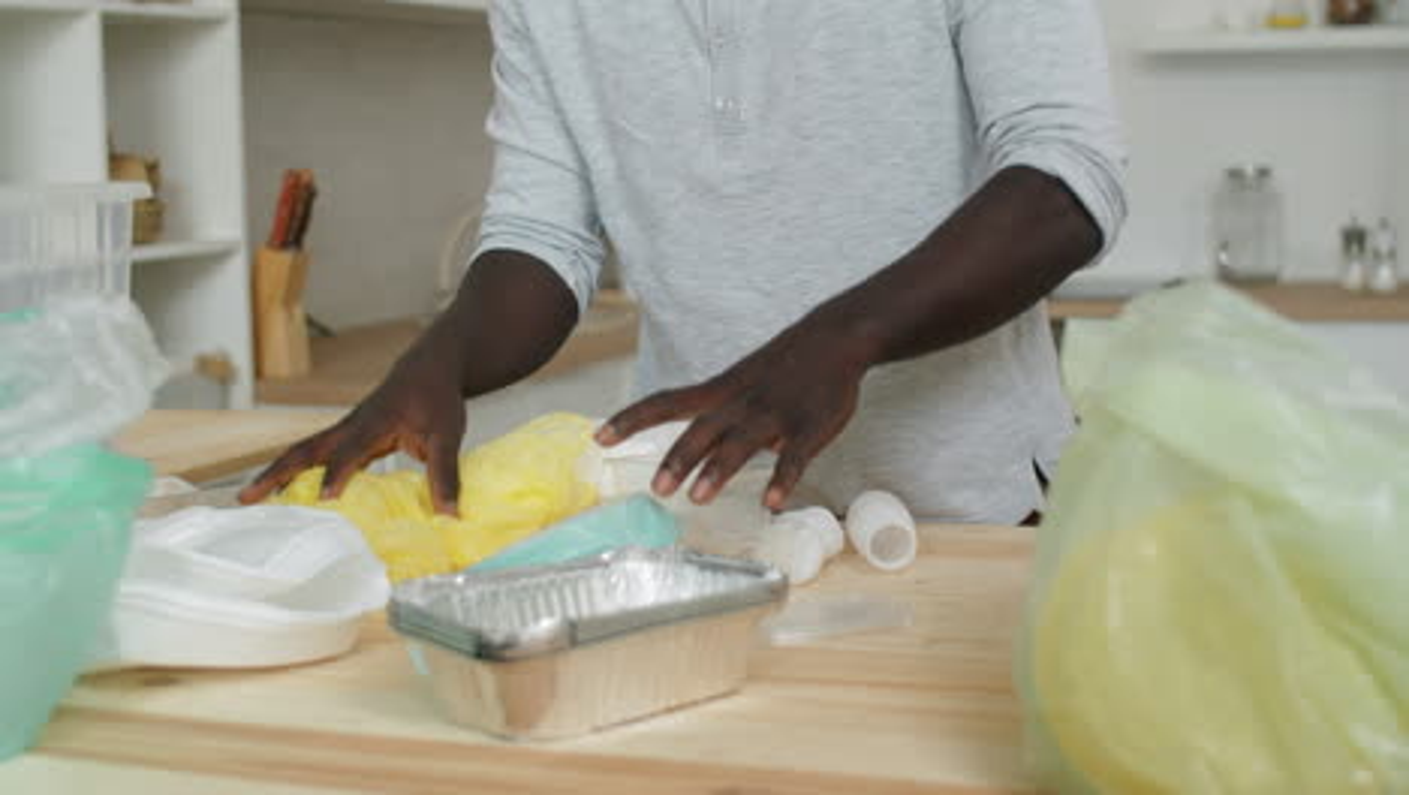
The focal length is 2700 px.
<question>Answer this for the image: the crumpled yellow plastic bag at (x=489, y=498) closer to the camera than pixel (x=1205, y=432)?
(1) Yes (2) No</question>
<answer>2</answer>
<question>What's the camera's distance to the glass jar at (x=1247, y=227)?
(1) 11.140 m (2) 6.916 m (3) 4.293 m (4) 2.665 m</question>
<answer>3</answer>
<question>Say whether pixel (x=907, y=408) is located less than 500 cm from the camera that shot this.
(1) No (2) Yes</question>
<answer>2</answer>
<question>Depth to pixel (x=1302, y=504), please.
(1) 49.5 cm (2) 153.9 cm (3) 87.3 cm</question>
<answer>2</answer>
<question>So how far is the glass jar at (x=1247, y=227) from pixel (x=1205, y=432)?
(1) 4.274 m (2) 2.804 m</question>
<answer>2</answer>
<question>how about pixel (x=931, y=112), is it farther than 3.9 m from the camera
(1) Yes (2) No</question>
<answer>2</answer>
